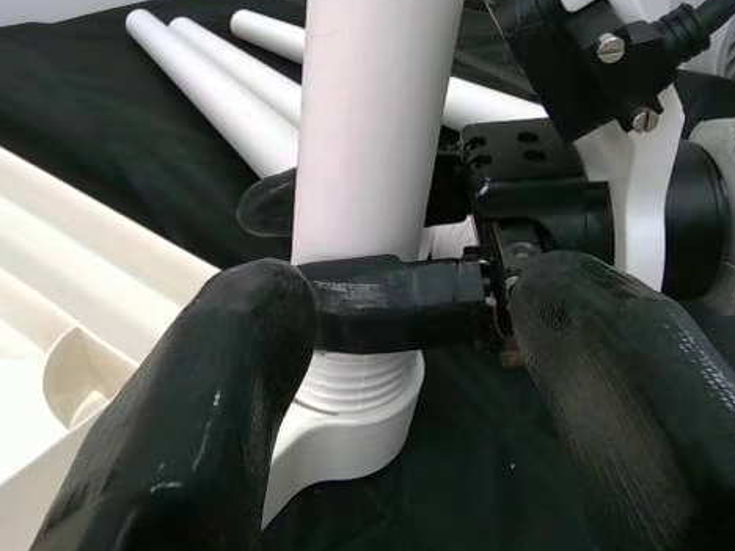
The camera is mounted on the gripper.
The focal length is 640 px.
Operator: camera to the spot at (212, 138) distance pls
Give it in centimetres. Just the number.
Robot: 37.4
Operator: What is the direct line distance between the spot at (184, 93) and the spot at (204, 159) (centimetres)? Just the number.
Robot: 8.7
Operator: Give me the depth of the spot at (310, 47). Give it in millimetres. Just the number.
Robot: 151
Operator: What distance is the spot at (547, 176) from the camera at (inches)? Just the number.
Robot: 6.4
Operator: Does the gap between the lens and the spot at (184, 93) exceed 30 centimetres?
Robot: Yes
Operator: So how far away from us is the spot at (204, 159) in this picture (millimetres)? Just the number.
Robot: 354
